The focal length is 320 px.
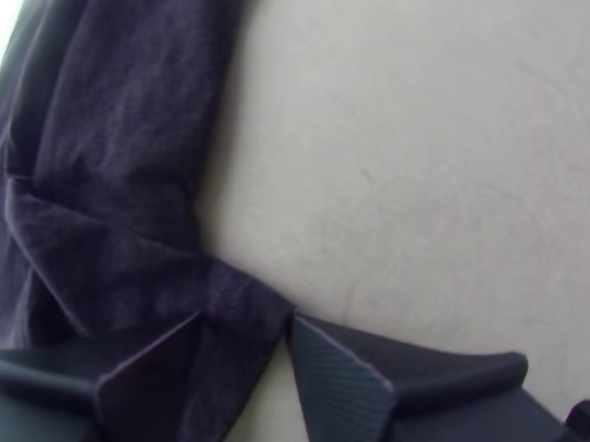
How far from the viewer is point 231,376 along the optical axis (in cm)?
11.7

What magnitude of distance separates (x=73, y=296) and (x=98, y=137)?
0.235 feet

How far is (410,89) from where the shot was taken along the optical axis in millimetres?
103

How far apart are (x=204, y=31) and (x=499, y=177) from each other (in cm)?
12.6

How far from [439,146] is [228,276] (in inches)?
3.60

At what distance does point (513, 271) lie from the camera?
0.096m

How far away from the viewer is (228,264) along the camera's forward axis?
119 millimetres

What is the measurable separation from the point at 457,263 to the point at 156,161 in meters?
0.118

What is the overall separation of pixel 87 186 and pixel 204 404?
0.360 ft

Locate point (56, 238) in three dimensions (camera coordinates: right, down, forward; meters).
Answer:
(-0.101, 0.006, 0.108)

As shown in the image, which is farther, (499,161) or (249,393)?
(249,393)

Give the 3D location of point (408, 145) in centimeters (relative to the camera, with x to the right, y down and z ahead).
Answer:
(4.0, -2.6, 10.4)

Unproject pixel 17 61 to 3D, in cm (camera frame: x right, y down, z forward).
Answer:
(-18.9, -12.1, 14.0)

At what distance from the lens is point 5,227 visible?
14.1 cm

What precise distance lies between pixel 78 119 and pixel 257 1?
97mm

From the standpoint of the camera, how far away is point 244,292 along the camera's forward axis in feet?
0.382

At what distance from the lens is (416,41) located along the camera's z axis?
10.1 centimetres

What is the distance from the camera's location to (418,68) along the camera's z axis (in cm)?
10.1

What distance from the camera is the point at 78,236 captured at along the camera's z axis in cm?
11.2
